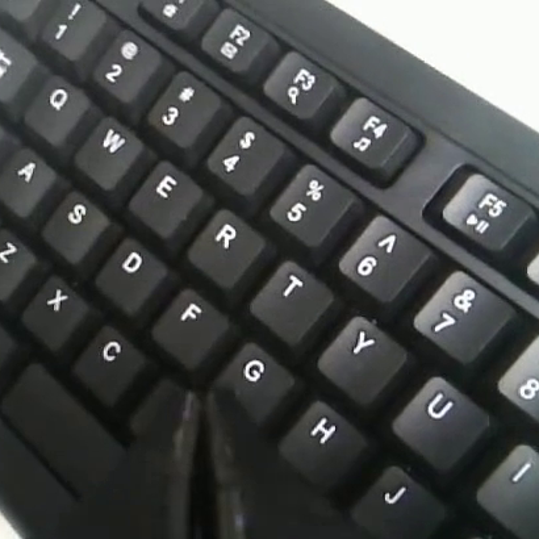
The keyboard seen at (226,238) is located 54 millimeters from the end effector's fingertips.
